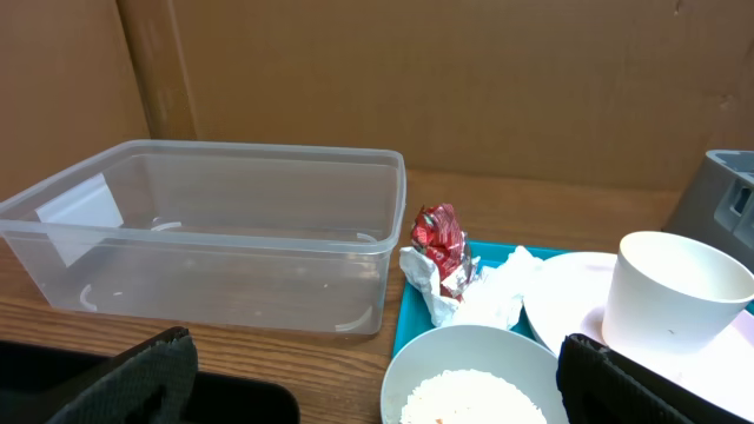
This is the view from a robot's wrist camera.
lateral gap from the jaws to the round pinkish-white plate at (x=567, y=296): Right by 172 mm.
the red-and-silver wrapper lateral position vs fingertips: Right by 57 mm.
L/R of the white napkin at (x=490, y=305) w.r.t. gripper: Right.
the small white cup offset left or right of the jaws: Right by 231 mm.
